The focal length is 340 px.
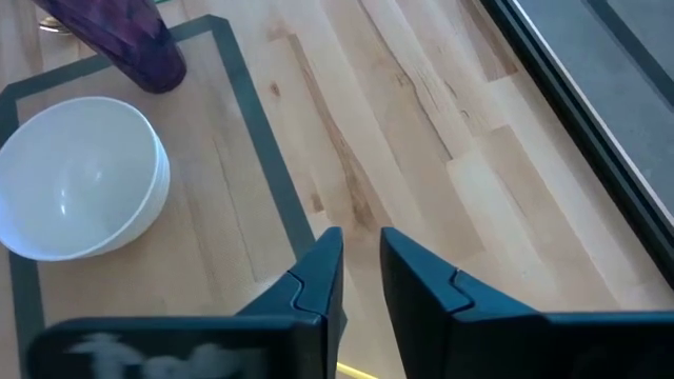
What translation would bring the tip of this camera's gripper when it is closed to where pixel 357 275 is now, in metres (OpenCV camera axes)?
(0.011, 0.065, 0.217)

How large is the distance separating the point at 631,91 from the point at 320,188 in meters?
1.58

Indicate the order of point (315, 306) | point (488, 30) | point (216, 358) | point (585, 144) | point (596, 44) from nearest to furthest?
point (216, 358)
point (315, 306)
point (585, 144)
point (488, 30)
point (596, 44)

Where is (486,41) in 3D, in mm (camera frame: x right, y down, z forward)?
(178, -173, 402)

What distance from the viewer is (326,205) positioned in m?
0.35

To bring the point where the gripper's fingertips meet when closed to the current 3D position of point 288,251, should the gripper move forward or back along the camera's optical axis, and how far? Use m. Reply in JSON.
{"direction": "forward", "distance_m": 0.227}

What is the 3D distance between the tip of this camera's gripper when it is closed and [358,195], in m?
0.24

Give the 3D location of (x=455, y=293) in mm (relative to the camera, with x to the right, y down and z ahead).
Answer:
(23, 20, 65)

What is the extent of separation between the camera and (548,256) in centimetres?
32.4

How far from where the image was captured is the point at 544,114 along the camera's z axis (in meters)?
0.37

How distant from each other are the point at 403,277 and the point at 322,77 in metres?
0.35

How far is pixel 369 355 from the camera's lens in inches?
11.99

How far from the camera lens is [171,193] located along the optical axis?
0.36 metres

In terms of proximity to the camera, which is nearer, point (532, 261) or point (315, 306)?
point (315, 306)

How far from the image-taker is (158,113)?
391mm

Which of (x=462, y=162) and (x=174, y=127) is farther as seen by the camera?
(x=174, y=127)

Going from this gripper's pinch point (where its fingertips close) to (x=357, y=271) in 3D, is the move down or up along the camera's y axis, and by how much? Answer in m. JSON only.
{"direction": "down", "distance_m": 0.061}

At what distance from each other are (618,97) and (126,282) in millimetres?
1703

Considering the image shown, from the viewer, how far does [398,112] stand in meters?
0.38

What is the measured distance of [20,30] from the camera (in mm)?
437

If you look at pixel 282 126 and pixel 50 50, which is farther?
pixel 50 50

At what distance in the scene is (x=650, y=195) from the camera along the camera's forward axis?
324 millimetres

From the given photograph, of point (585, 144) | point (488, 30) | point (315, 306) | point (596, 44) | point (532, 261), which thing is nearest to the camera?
point (315, 306)

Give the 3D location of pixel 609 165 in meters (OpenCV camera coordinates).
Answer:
(0.271, -0.022, 0.335)

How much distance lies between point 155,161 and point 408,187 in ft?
0.78

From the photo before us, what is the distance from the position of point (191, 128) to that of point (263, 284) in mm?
192

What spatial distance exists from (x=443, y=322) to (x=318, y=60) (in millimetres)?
386
